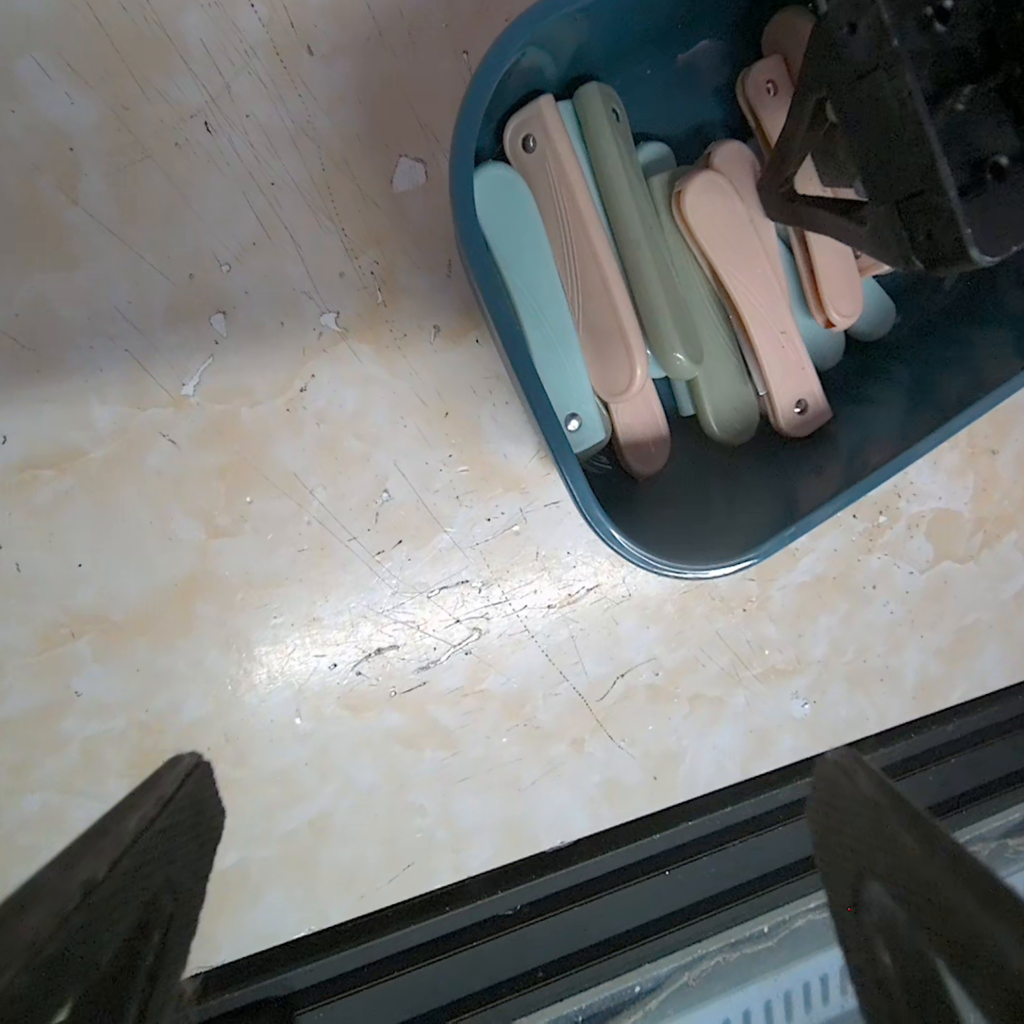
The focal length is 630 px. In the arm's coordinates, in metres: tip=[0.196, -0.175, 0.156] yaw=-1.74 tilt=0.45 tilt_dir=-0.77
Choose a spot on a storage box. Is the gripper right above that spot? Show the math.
Storage box: pixel (916, 402)
Spot straight below the gripper: (401, 548)
Gap right in the image ≈ 0.181 m
Gap up in the image ≈ 0.049 m
Image right, in the arm's axes = (cos(yaw), sin(yaw)) = (cos(-1.74), sin(-1.74)) = (-0.168, -0.986)
Image up, in the arm's axes = (-sin(yaw), cos(yaw)) = (0.986, -0.168)
Move = gap right × image right + gap up × image up = 0.181 × (-0.168, -0.986) + 0.049 × (0.986, -0.168) = (0.018, -0.187) m
Goal = tip + move = (0.196, -0.175) + (0.018, -0.187) = (0.214, -0.362) m
Length of the move = √(0.018² + (-0.187)²) = 0.188 m
Lined up (within 0.02 m)? 0.188 ≥ 0.02, so no
